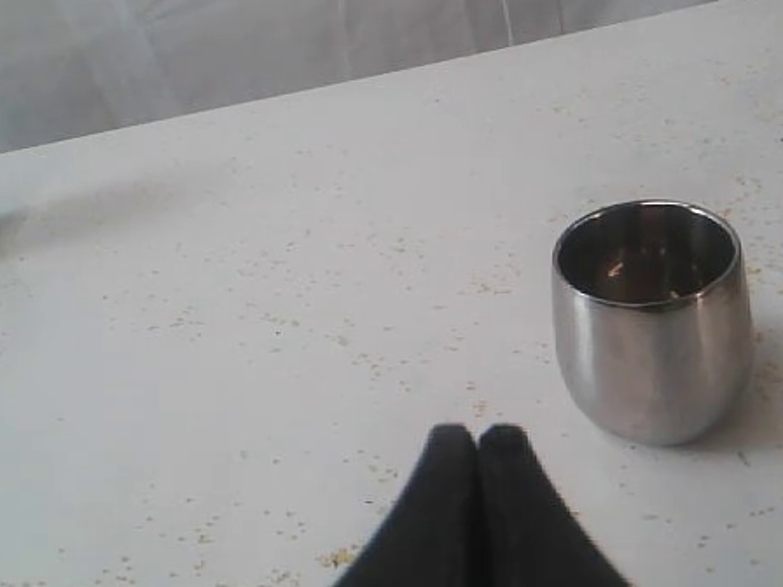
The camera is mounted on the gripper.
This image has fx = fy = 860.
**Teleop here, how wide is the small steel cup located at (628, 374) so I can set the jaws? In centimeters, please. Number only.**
6.7

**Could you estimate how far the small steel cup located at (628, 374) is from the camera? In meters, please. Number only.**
0.297

